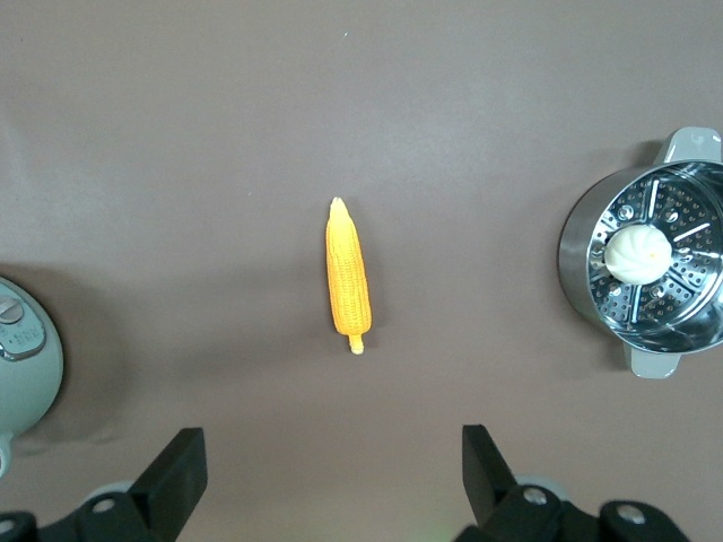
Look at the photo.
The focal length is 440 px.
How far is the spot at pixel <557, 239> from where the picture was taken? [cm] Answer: 59.0 centimetres.
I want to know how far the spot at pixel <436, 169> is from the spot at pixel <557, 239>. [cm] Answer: 19.0 centimetres.
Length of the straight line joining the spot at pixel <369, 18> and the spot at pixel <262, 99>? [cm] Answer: 16.8 centimetres.
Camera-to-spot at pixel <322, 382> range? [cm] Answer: 62.5 centimetres.
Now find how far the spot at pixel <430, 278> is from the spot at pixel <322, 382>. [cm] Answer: 21.4 centimetres.
